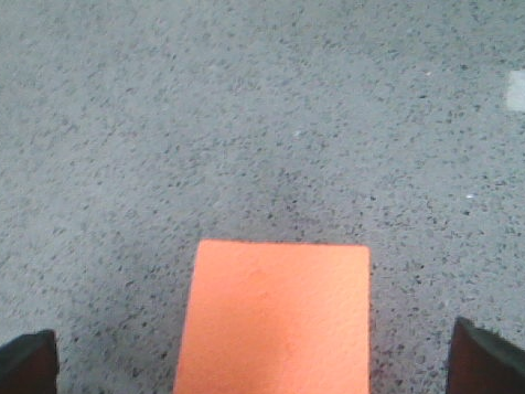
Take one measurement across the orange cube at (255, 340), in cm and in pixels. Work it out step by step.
Actual span ≈ 5.9 cm
Edges: (183, 336), (367, 347)
Span in the image = √((367 − 183)² + (347 − 336)²) = 184 px
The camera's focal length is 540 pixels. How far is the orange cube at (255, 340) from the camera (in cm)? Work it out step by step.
Depth = focal length × actual span ÷ span in the image = 540 × 5.9 ÷ 184 = 17.3 cm
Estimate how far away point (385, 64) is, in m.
0.287
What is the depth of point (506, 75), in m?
0.274
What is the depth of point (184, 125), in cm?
28.9
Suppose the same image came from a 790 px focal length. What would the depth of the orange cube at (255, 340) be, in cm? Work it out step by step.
Depth = focal length × actual span ÷ span in the image = 790 × 5.9 ÷ 184 = 25.3 cm
